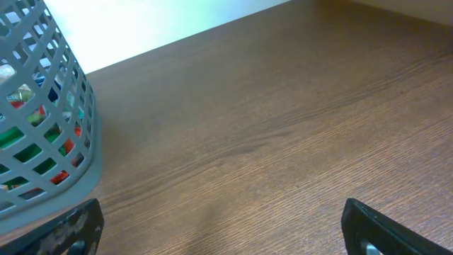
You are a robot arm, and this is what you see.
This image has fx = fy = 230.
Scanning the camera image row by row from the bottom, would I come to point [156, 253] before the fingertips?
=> yes
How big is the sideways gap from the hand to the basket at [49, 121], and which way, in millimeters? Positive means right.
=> -173
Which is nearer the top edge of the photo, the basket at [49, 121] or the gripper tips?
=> the basket at [49, 121]
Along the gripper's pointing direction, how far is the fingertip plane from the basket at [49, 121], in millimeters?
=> 133
